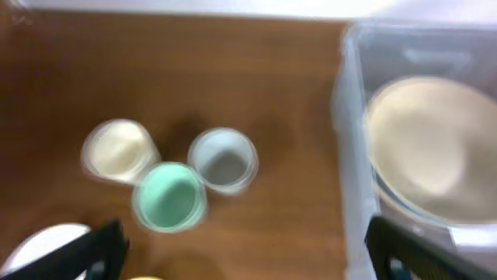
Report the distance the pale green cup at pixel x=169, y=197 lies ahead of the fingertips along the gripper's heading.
Approximately 217 mm.

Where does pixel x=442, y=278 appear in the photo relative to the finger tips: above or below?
Pixel x=442, y=278 appears below the finger tips in the photo.

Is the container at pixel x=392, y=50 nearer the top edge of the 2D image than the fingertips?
Yes.

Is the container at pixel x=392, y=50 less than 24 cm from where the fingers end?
No.

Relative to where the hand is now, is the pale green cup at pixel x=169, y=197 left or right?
Confirmed: left.

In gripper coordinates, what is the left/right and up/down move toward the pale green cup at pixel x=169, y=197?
Go 114 mm left and 159 mm down.

